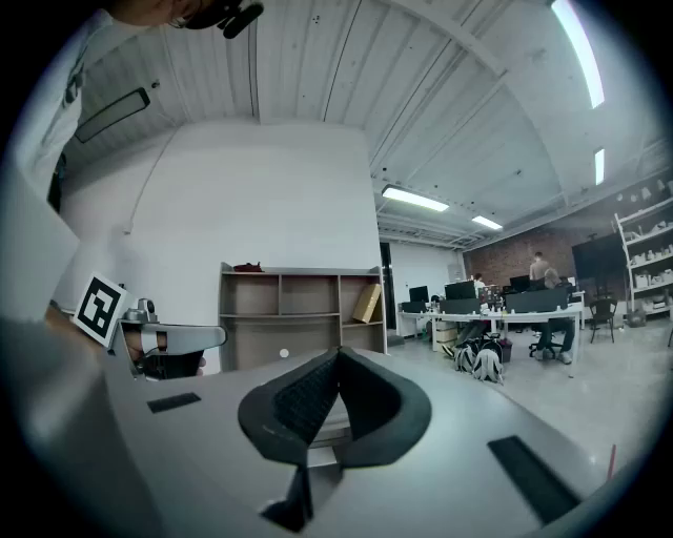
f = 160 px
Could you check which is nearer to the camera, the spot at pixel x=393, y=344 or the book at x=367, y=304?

the book at x=367, y=304

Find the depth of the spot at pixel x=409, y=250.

~4.35m

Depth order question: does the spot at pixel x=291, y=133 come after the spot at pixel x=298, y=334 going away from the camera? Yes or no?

yes

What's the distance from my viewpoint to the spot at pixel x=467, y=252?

~4.49m

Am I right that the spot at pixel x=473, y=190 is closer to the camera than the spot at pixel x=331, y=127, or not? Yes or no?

no

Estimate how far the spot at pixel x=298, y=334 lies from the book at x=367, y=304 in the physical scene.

~0.43m

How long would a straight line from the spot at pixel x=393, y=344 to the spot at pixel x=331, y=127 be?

~4.07m

